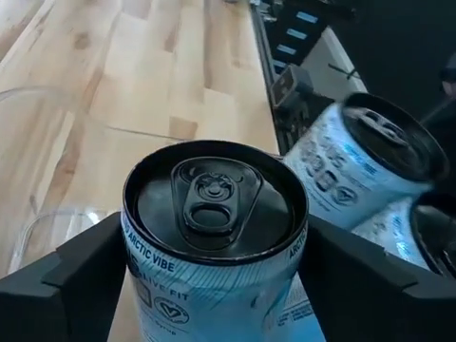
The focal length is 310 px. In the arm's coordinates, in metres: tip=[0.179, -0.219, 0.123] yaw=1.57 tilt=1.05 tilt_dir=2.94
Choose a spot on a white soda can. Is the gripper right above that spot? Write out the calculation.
White soda can: at (212, 205)
Where the gripper would land: (214, 227)
Offset right in the picture ≈ -0.009 m
Offset up in the picture ≈ -0.005 m, after correcting for the viewing angle (in raw pixels, the point is above the landing spot)
Picture right, in the arm's axes = (cos(yaw), sin(yaw)) = (cos(1.57), sin(1.57)) = (0.001, 1.000)
Picture up, in the arm's axes = (-sin(yaw), cos(yaw)) = (-1.000, 0.001)
Move = offset right × picture right + offset up × picture up = -0.009 × (0.001, 1.000) + (-0.005) × (-1.000, 0.001) = (0.005, -0.009) m
Goal = tip + move = (0.179, -0.219) + (0.005, -0.009) = (0.184, -0.228) m
Length of the move = √(0.005² + (-0.009)²) = 0.010 m
Lined up (within 0.02 m)? 0.010 < 0.02, so yes
